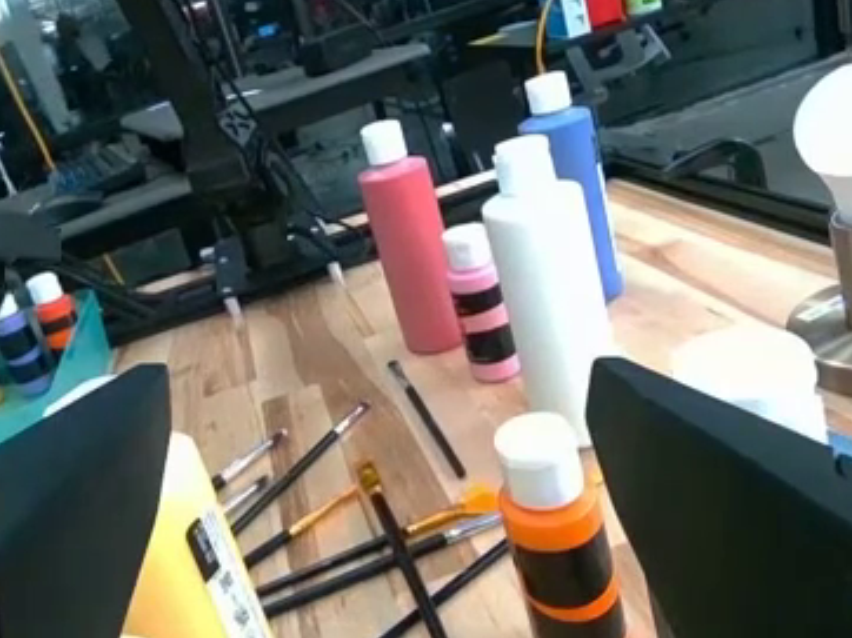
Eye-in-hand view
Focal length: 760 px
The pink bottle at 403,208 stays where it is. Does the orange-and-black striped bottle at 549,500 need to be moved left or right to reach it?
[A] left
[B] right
[A] left

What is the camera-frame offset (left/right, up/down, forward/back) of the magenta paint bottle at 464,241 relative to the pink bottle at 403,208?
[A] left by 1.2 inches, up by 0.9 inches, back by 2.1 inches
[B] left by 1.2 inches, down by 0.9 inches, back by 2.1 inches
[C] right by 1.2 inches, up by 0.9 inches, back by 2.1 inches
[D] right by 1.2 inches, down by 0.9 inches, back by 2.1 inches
[D] right by 1.2 inches, down by 0.9 inches, back by 2.1 inches

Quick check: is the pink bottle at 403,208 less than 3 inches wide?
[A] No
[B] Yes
[B] Yes

